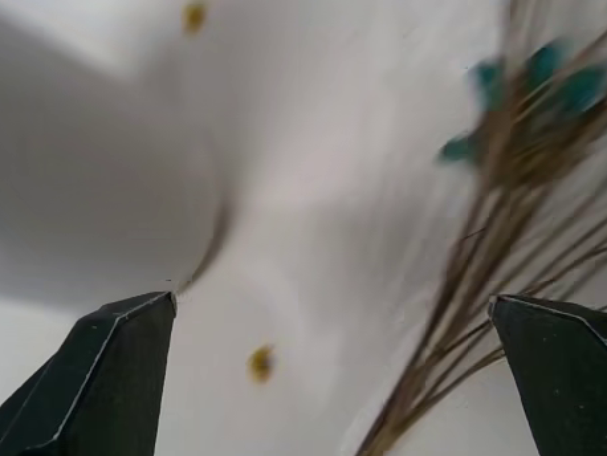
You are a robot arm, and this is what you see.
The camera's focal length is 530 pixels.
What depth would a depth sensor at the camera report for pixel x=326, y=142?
18 cm
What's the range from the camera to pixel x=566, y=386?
8 cm
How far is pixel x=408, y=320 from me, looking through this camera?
16 cm
